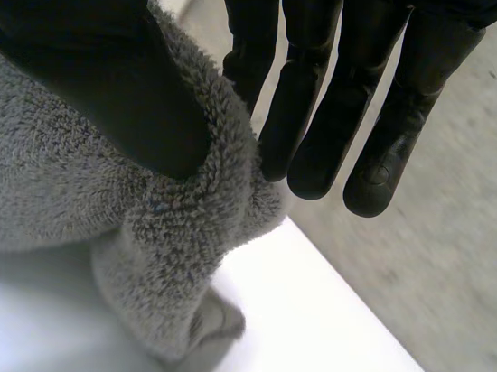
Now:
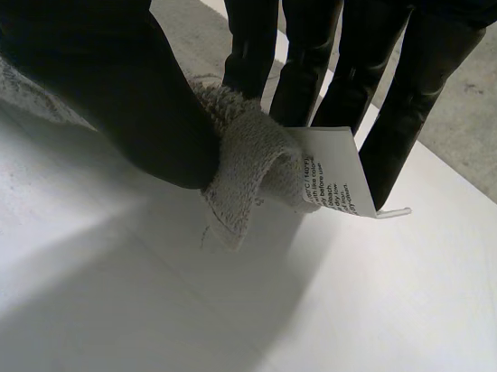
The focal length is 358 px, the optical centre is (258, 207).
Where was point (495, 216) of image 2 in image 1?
out of view
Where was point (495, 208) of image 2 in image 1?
out of view
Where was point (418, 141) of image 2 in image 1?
out of view
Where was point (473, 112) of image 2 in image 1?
out of view
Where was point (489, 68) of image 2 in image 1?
out of view
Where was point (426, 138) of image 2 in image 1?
out of view
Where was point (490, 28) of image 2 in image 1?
out of view
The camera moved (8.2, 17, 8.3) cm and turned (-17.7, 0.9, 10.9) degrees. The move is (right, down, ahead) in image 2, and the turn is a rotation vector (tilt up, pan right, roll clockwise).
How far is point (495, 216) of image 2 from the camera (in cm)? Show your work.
In image 1: out of view, so can't triangulate
Estimated depth ≈ 52.0 cm
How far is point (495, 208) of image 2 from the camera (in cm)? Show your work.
In image 1: out of view, so can't triangulate
Estimated depth ≈ 55.9 cm
